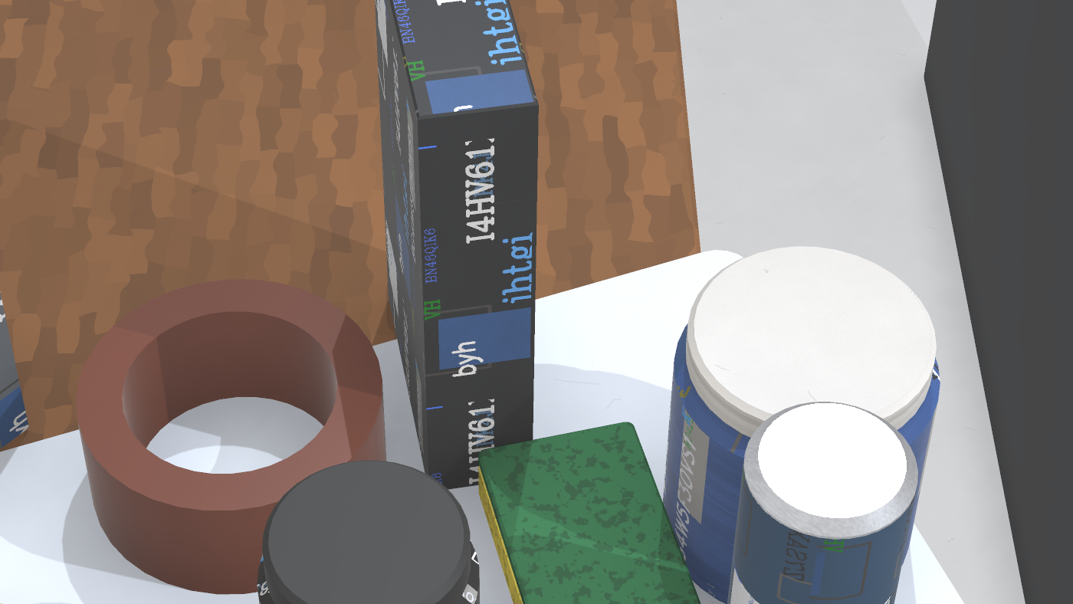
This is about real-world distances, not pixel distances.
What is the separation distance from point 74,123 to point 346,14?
13.1 centimetres

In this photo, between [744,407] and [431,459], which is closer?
[744,407]

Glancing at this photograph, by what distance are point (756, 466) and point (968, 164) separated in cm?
147.8

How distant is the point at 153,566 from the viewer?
0.891m

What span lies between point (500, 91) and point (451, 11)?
0.137 feet

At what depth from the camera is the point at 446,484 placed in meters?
0.921

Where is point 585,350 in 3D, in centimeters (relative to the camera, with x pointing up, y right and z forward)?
(-1.9, 1.9, 97.2)

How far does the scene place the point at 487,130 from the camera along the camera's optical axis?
2.608ft

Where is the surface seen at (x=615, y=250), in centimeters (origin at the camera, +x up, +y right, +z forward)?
(2.1, 3.2, 100.9)

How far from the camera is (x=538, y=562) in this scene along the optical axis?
87.3cm

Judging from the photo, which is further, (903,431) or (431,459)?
(431,459)

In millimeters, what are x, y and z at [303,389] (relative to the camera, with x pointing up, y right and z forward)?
(-33, -87, 940)

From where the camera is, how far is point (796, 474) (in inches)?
29.92

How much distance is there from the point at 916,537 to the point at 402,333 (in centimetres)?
20.4

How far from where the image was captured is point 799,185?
2.306 meters

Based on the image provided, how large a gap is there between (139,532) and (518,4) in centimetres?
33.9

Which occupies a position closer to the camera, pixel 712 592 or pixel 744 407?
pixel 744 407

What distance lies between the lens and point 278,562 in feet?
2.482

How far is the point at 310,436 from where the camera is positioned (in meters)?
0.941

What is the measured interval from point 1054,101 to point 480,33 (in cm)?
113.7

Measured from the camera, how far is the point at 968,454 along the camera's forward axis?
82.39 inches
